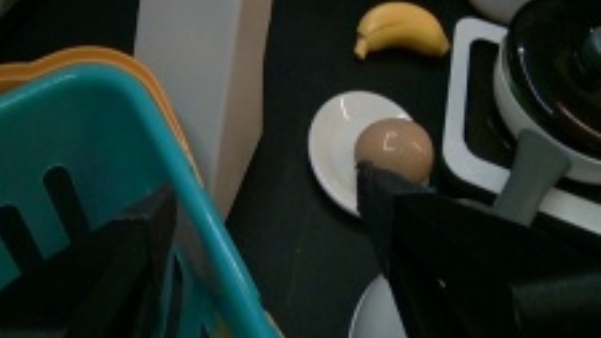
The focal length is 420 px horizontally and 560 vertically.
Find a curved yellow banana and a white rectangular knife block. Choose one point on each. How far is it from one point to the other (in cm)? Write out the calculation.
Curved yellow banana: at (401, 28), depth ≈ 43.1 cm
White rectangular knife block: at (202, 49), depth ≈ 27.3 cm
Difference across the image ≈ 18.6 cm
Depth difference = 43.1 - 27.3 = 15.8 cm
Total distance = sqrt(difference across the image^2 + depth difference^2) = sqrt(18.6^2 + 15.8^2) = 24.4 cm
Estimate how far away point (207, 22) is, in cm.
26.9
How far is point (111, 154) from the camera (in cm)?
24.8
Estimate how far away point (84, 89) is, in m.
0.232
